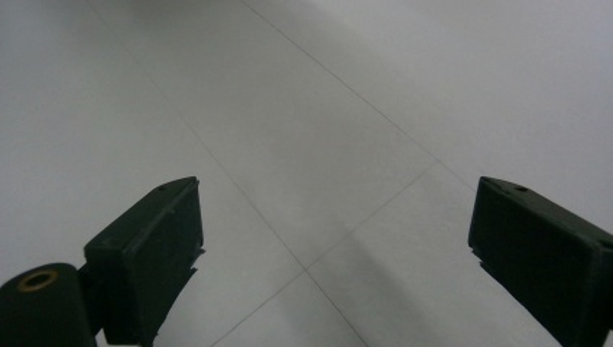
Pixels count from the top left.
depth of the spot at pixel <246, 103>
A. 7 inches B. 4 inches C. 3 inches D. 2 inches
A
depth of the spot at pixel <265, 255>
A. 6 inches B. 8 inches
A
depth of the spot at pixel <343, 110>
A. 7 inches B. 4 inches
A
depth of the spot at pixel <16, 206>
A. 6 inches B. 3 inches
A
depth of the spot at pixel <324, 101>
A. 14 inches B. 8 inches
B
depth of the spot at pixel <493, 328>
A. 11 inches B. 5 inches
B
